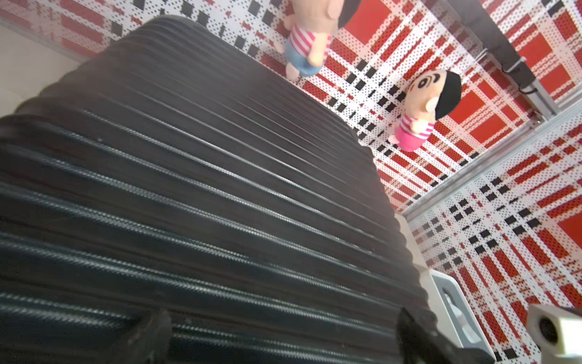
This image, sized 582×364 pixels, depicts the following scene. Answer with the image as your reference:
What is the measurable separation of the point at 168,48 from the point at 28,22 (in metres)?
0.447

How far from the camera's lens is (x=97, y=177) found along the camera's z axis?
122 mm

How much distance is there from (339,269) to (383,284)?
54mm

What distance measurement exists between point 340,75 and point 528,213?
58.2cm

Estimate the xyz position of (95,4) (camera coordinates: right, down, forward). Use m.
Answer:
(-0.361, -0.305, 0.426)

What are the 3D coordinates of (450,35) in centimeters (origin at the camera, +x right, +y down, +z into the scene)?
(32.9, -28.4, 51.1)

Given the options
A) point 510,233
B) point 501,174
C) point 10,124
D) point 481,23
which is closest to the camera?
point 10,124

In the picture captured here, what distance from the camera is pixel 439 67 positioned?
22.00 inches

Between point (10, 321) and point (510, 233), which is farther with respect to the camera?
point (510, 233)

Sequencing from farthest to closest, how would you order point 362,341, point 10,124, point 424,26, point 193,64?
point 424,26 > point 193,64 > point 362,341 > point 10,124

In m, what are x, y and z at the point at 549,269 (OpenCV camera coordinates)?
(0.594, 0.189, 0.568)

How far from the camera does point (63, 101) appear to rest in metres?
0.135

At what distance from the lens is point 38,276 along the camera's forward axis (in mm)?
88

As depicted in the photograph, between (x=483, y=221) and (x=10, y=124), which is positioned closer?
(x=10, y=124)

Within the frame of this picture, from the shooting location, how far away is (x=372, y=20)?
0.487 meters

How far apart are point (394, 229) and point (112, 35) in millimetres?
605

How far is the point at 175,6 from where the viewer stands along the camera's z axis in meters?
0.443

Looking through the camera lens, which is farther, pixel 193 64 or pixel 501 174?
pixel 501 174

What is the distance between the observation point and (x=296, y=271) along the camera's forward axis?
0.537ft

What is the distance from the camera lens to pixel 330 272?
18.3 centimetres

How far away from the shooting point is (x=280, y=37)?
500 mm

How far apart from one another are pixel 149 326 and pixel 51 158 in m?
0.097

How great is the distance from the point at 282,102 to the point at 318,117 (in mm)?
64
